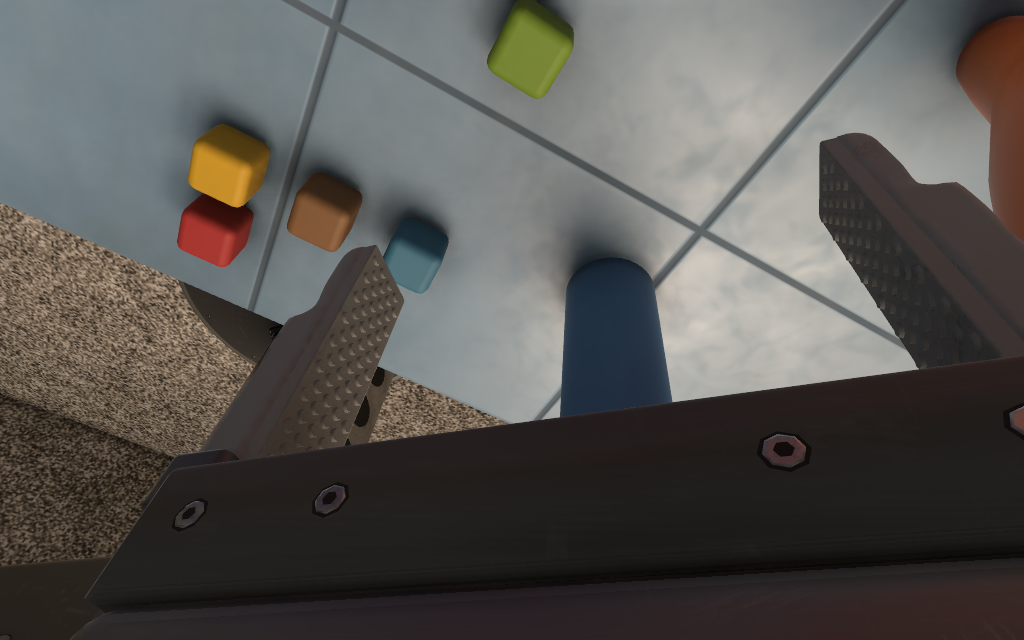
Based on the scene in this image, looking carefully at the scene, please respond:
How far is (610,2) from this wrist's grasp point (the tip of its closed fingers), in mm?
196

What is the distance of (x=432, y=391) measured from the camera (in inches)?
59.67

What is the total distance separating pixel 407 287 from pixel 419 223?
42 mm

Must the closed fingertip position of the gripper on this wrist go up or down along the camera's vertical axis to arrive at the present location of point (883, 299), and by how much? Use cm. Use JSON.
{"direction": "down", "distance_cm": 1.9}

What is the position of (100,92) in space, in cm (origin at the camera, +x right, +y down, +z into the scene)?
(-24.4, -13.5, 34.5)

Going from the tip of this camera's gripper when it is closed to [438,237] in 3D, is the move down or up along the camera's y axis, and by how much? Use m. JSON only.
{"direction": "up", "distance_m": 0.030}

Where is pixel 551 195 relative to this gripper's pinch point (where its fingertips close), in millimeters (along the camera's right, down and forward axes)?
(5, -53, 206)

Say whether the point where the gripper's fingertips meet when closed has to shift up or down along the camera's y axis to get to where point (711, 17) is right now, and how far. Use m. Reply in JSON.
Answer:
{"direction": "up", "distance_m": 0.127}

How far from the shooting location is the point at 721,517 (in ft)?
0.173

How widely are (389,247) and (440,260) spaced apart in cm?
3.2

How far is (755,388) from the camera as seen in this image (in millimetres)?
436

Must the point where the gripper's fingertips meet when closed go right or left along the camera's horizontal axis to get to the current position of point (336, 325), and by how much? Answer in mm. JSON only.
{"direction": "left", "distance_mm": 59}

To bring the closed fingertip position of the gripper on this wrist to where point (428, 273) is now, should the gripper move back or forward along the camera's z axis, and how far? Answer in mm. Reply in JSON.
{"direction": "forward", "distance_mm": 211}

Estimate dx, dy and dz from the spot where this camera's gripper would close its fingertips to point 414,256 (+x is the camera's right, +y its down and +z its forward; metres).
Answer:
(-0.078, -0.016, 0.203)

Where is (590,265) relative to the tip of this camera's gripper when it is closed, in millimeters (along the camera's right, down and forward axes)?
(33, -13, 229)

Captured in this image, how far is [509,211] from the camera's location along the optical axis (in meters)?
0.366

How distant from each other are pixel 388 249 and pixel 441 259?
33 millimetres

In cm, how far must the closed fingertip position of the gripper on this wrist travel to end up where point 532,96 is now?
16.5

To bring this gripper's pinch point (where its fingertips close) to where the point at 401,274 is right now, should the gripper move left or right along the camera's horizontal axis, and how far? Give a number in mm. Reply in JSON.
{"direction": "left", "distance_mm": 88}

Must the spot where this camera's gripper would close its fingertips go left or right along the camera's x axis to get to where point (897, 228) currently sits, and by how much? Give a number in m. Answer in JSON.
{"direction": "right", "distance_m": 0.046}
